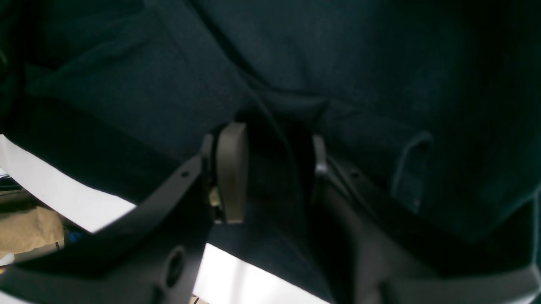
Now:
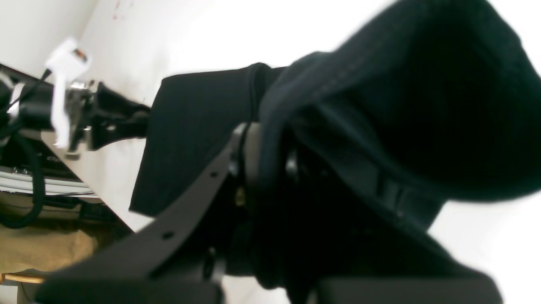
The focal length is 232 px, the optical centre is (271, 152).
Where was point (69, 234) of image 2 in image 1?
[30, 213]
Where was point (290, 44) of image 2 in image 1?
out of view
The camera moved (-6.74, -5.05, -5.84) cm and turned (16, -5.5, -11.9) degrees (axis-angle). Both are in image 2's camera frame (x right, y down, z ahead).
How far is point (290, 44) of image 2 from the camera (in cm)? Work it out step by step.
Match in image 1: out of view, so can't triangulate
Depth ≈ 30.5 cm
